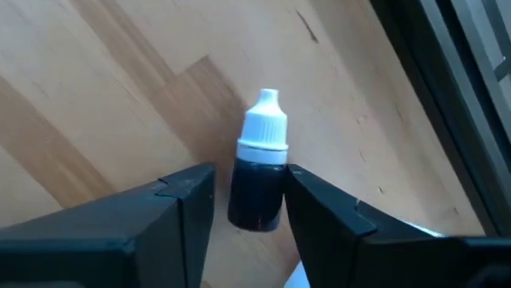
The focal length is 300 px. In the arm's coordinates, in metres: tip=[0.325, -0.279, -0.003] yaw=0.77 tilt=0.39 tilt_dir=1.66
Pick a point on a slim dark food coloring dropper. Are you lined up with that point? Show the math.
Slim dark food coloring dropper: at (257, 184)
Where the gripper would land: (253, 175)
Error right in the picture ≈ -0.004 m
Error up in the picture ≈ 0.001 m
Picture right, in the arm's axes = (cos(yaw), sin(yaw)) = (cos(0.77), sin(0.77)) = (0.718, 0.696)
Picture up, in the arm's axes = (-sin(yaw), cos(yaw)) = (-0.696, 0.718)
Move = error right * picture right + error up * picture up = -0.004 * (0.718, 0.696) + 0.001 * (-0.696, 0.718) = (-0.004, -0.002) m
Target = tip + move = (0.325, -0.279) + (-0.004, -0.002) = (0.321, -0.281) m
Distance to move = sqrt((-0.004)^2 + (-0.002)^2) = 0.004 m
Lined up (within 0.02 m)? 0.004 < 0.02, so yes
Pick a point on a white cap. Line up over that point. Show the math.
White cap: at (265, 122)
Where the gripper would land: (253, 175)
Error right in the picture ≈ -0.001 m
Error up in the picture ≈ 0.020 m
Picture right, in the arm's axes = (cos(yaw), sin(yaw)) = (cos(0.77), sin(0.77)) = (0.718, 0.696)
Picture up, in the arm's axes = (-sin(yaw), cos(yaw)) = (-0.696, 0.718)
Move = error right * picture right + error up * picture up = -0.001 * (0.718, 0.696) + 0.020 * (-0.696, 0.718) = (-0.015, 0.014) m
Target = tip + move = (0.325, -0.279) + (-0.015, 0.014) = (0.310, -0.265) m
Distance to move = sqrt((-0.015)^2 + 0.014^2) = 0.021 m
Lined up before moving (within 0.02 m)? 0.021 >= 0.02, so no
